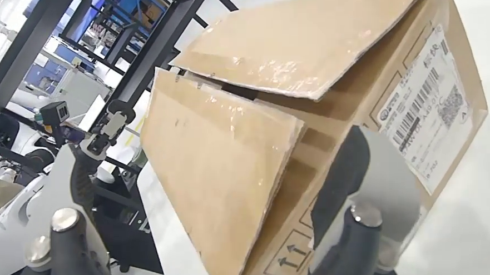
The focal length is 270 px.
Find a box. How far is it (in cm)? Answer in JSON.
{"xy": [242, 139], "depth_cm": 19.0}
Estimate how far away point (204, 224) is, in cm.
20.4
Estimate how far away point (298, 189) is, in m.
0.164
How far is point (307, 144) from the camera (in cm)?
17.8
